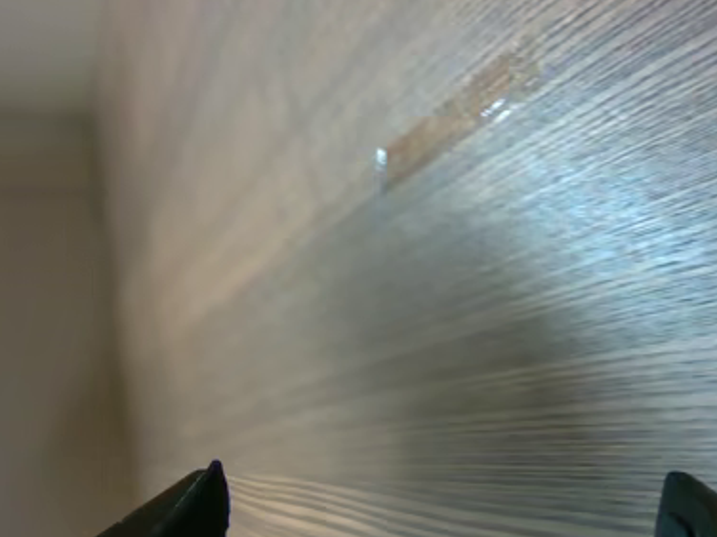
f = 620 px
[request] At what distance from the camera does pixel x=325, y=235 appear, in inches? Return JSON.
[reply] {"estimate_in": 11.5}
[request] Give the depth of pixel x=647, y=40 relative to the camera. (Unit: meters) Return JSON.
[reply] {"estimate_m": 0.136}
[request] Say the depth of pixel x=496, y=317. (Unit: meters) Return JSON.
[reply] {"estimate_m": 0.191}
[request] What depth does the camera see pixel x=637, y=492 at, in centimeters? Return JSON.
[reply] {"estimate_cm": 14.9}
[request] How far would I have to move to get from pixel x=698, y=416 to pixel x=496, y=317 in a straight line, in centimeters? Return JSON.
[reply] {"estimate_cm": 7.1}
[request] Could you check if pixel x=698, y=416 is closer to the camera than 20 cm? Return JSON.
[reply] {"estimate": true}
